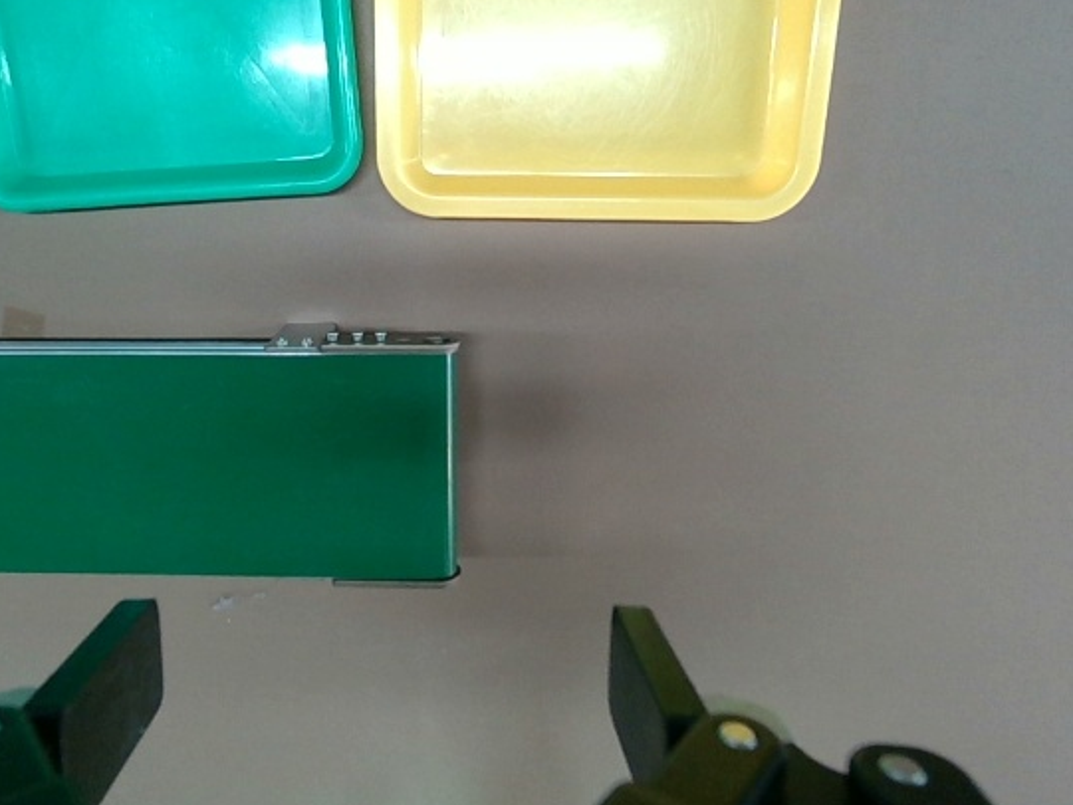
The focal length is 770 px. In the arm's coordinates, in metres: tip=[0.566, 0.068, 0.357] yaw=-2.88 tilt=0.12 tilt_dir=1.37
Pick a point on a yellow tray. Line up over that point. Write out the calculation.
Yellow tray: pixel (607, 36)
Where the gripper would land: (451, 314)
Gap right in the picture ≈ 0.097 m
Gap up in the picture ≈ 0.174 m
Picture right, in the arm's axes = (cos(yaw), sin(yaw)) = (cos(-2.88), sin(-2.88)) = (-0.966, -0.259)
Picture up, in the arm's axes = (-sin(yaw), cos(yaw)) = (0.259, -0.966)
Move = gap right × picture right + gap up × picture up = 0.097 × (-0.966, -0.259) + 0.174 × (0.259, -0.966) = (-0.049, -0.193) m
New position = tip + move = (0.566, 0.068) + (-0.049, -0.193) = (0.517, -0.125) m
Length of the move = √((-0.049)² + (-0.193)²) = 0.199 m
Already lined up (within 0.02 m)? 0.199 ≥ 0.02, so no
